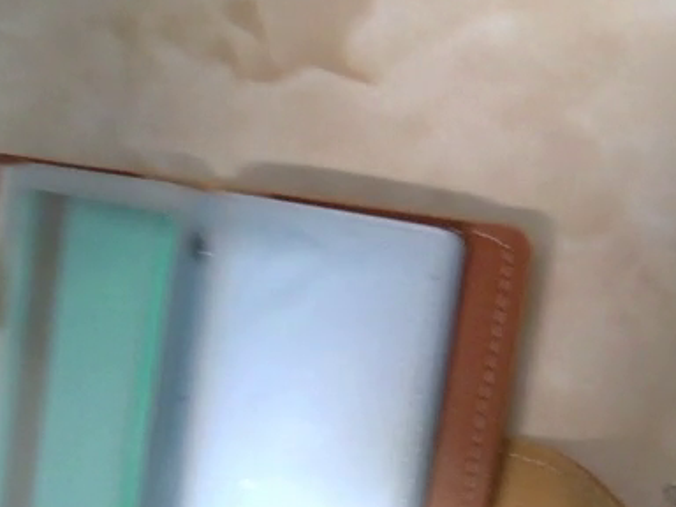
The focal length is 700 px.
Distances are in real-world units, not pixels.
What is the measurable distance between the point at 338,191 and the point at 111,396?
0.240ft

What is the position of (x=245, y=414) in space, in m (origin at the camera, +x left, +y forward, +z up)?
(0.020, 0.149, -0.035)

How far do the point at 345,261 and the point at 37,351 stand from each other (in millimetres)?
91

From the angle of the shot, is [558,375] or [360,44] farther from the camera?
[360,44]

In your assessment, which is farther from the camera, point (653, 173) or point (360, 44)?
point (360, 44)

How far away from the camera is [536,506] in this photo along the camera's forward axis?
0.124 metres

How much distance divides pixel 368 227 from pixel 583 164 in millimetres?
43

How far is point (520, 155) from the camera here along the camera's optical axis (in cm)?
13.4

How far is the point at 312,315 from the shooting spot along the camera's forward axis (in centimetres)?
14.3

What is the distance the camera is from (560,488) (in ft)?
0.401

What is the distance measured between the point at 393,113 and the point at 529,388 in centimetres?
6.4

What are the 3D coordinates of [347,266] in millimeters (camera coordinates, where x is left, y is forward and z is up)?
(-2, 140, -3)

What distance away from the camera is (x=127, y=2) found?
0.622 feet

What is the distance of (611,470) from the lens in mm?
120

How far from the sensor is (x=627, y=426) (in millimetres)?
120

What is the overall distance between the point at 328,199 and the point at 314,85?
0.026 metres

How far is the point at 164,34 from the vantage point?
183mm

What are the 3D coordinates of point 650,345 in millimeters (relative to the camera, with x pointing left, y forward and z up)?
(-56, 119, -17)

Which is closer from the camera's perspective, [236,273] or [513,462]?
[513,462]

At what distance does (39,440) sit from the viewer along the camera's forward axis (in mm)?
180
